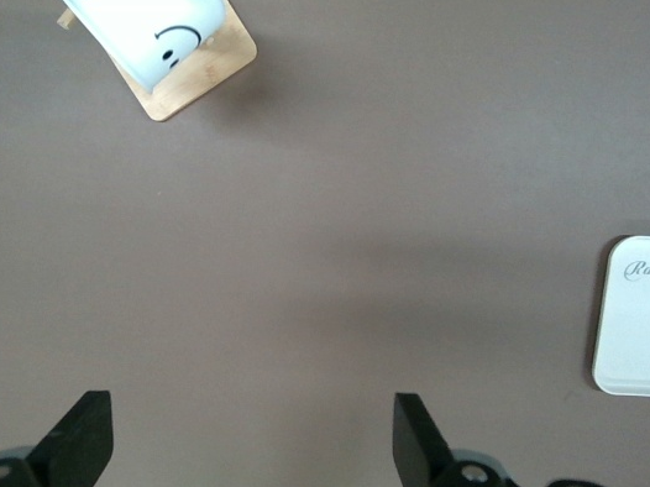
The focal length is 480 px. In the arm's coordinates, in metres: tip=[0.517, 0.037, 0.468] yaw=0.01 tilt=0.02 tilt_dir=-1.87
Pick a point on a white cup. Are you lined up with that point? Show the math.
White cup: at (148, 15)
Going straight down, the gripper lands at: (277, 247)
Error right in the picture ~ -0.077 m
Error up in the picture ~ 0.196 m
Picture right, in the arm's axes = (cos(yaw), sin(yaw)) = (cos(0.01), sin(0.01)) = (1.000, 0.010)
Picture up, in the arm's axes = (-sin(yaw), cos(yaw)) = (-0.010, 1.000)
Move = error right * picture right + error up * picture up = -0.077 * (1.000, 0.010) + 0.196 * (-0.010, 1.000) = (-0.079, 0.195) m
New position = tip + move = (0.517, 0.037) + (-0.079, 0.195) = (0.438, 0.232) m
Distance to move = sqrt((-0.079)**2 + 0.195**2) = 0.210 m
Lined up (within 0.02 m)? 0.210 >= 0.02, so no
